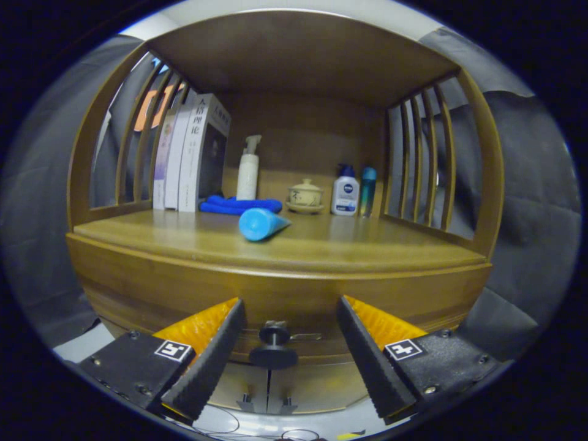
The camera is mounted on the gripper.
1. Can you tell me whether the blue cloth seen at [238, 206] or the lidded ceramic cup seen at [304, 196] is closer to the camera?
The blue cloth
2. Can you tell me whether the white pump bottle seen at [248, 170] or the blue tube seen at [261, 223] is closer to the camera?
The blue tube
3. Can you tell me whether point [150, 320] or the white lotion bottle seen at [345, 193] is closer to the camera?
Point [150, 320]
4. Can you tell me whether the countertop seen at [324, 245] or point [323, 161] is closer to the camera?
The countertop seen at [324, 245]
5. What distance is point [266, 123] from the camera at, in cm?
43.8 cm
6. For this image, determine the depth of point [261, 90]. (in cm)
41.2 cm
